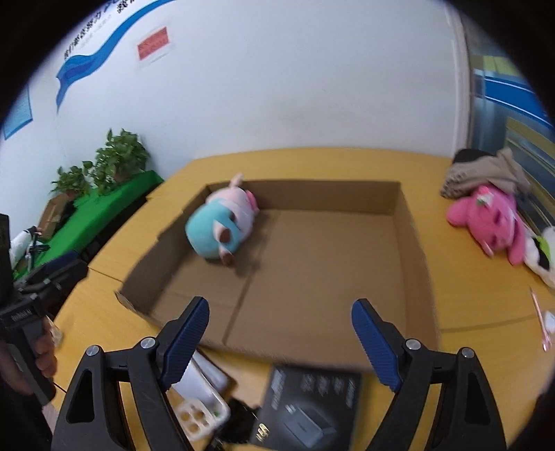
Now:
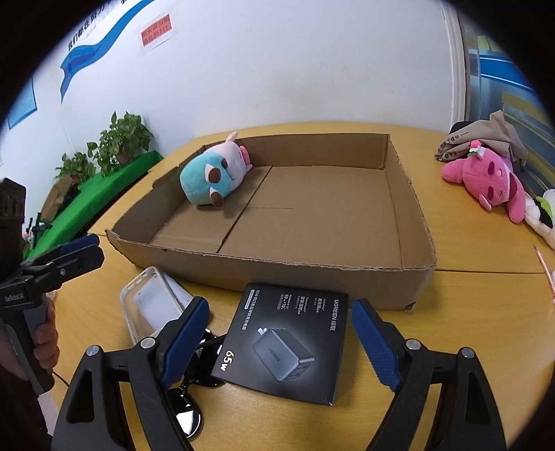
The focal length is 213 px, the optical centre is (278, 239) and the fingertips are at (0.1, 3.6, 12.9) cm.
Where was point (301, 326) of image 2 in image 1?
[324, 406]
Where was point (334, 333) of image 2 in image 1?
[351, 410]
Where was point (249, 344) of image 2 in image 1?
[281, 421]
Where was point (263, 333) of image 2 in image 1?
[292, 412]
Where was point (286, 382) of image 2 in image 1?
[314, 448]
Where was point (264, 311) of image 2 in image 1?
[291, 392]
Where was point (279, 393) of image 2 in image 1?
out of view
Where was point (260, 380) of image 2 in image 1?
[291, 446]
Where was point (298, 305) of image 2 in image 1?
[320, 387]
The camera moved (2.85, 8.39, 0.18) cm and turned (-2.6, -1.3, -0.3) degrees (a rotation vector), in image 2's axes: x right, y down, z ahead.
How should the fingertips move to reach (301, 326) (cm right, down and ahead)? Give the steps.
In image 1: (324, 406)
Lens distortion: too large to triangulate
Depth by eye: about 16.1 cm
Right of the camera: about 1.8 cm
Down from the camera: about 7.0 cm
Offset = (right, down, depth) - fingertips = (1.8, 7.0, 16.1) - (0.1, 3.6, 12.9) = (1.7, 3.4, 3.2) cm
Between the fingers? no
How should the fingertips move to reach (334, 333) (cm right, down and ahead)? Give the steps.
In image 1: (351, 410)
Lens distortion: too large to triangulate
Depth by eye: about 15.3 cm
Right of the camera: about 4.5 cm
Down from the camera: about 7.4 cm
Offset = (right, down, depth) - fingertips = (4.5, 7.4, 15.3) - (0.1, 3.6, 12.9) = (4.4, 3.8, 2.4) cm
Between the fingers? no
